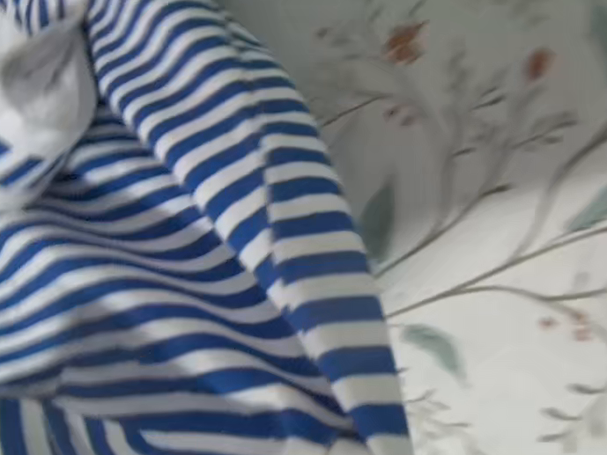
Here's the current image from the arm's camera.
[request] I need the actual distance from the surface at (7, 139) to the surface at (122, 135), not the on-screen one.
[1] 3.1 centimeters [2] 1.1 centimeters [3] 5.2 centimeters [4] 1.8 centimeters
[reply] [1] 3.1 centimeters
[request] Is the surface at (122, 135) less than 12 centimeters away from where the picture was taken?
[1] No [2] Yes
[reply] [1] No
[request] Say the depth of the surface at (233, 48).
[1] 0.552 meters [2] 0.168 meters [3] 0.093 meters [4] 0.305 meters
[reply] [2] 0.168 meters
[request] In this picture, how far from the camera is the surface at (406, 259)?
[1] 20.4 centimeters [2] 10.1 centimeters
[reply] [1] 20.4 centimeters
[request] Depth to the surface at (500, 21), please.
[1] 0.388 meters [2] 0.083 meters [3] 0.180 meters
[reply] [3] 0.180 meters
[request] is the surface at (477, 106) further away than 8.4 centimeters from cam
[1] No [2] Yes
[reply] [2] Yes
